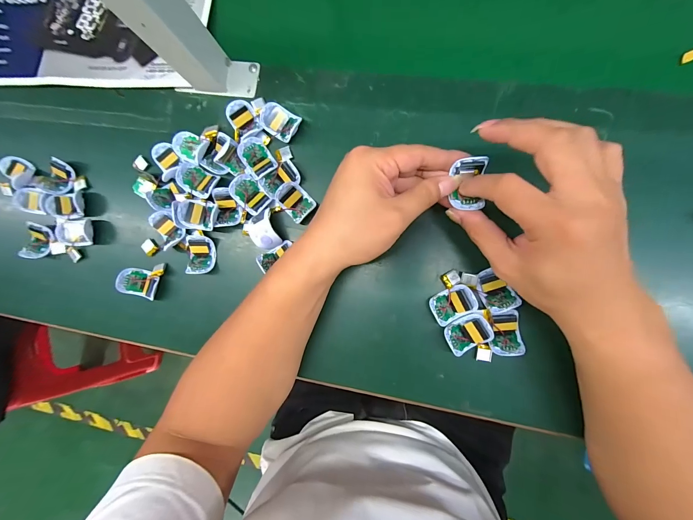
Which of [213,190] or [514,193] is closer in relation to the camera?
[514,193]

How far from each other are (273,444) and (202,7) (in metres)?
0.574

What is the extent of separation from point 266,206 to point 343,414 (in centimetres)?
30.6

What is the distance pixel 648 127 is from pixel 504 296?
8.32 inches

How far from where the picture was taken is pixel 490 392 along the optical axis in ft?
1.004

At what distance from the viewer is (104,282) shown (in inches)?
14.75

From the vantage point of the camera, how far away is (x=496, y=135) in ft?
0.713

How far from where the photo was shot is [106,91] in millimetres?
364

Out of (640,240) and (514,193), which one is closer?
(514,193)

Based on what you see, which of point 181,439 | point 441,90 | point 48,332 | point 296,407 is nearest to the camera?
point 181,439

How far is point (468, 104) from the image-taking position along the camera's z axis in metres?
0.308

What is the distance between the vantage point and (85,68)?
0.362m

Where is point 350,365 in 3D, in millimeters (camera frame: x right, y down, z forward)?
(5, 113, 326)

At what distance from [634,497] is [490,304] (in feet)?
0.597

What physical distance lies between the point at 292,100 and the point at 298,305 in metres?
0.226

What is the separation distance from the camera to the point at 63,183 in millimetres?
368

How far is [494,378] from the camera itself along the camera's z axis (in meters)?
0.305

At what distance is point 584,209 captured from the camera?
7.41 inches

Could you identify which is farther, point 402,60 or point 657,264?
point 402,60

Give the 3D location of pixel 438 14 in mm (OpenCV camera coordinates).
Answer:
(175, -466, 578)

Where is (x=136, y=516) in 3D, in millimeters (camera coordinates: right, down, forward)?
(-144, 176, 209)

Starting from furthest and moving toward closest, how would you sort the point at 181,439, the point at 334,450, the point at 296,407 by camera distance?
the point at 296,407 → the point at 334,450 → the point at 181,439

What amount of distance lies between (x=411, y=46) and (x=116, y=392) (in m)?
1.728
